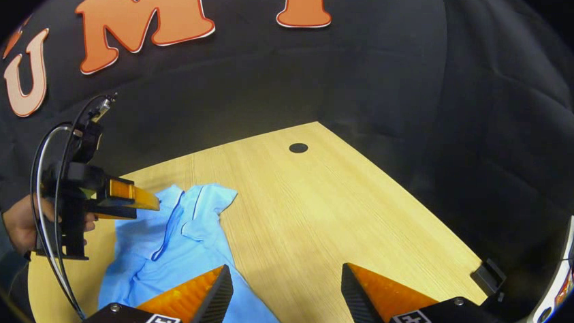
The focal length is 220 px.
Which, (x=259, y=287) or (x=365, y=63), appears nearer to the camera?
(x=259, y=287)

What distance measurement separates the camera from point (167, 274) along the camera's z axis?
0.276 m

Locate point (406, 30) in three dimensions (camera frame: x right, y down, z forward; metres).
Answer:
(0.366, -0.464, 0.475)

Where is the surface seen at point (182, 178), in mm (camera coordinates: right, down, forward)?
(-266, 47, 513)

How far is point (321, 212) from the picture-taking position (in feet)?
1.291

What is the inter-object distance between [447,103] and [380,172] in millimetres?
357

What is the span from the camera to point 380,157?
76.1 centimetres

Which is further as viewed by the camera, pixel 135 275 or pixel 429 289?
pixel 135 275

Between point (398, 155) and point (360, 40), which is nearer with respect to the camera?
point (360, 40)

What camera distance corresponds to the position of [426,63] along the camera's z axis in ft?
1.606

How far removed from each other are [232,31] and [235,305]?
1.989ft

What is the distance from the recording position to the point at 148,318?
0.054m

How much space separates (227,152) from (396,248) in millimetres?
502

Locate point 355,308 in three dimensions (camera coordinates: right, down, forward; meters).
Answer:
(0.041, 0.096, 0.095)

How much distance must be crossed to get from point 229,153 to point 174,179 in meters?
0.174

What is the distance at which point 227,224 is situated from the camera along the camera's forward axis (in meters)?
0.381

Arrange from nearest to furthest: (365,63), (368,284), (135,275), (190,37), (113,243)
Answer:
(368,284)
(135,275)
(113,243)
(190,37)
(365,63)

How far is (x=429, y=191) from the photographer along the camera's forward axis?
69.6 centimetres

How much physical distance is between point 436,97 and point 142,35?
2.649 feet

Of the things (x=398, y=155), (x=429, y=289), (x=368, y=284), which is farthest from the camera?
(x=398, y=155)

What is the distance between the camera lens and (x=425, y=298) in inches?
2.95

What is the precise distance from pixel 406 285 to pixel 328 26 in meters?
0.667

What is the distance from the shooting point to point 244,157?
0.575 meters
